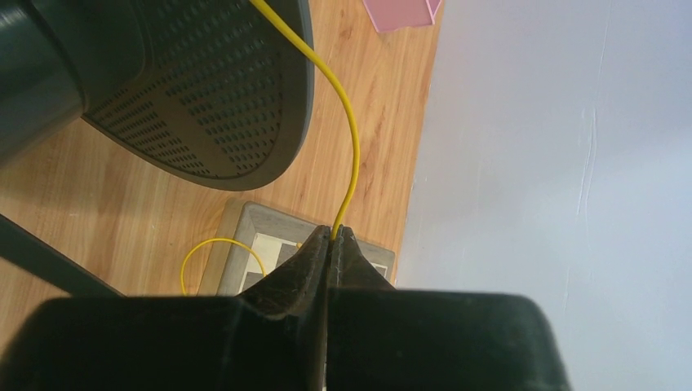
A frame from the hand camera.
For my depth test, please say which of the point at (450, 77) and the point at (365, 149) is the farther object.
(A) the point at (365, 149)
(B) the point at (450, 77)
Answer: (B)
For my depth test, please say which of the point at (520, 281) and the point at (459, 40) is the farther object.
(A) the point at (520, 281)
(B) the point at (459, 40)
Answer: (B)
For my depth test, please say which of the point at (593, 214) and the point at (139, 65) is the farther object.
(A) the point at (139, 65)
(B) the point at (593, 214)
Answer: (B)
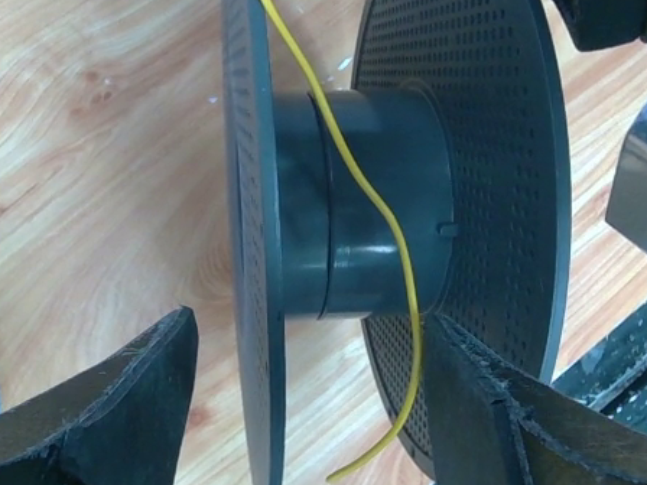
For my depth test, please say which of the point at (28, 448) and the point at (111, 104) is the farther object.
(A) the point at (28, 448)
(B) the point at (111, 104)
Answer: (B)
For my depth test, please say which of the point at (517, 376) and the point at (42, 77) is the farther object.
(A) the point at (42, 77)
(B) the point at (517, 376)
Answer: (A)
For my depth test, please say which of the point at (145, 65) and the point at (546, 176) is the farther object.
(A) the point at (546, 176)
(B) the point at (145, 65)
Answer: (B)
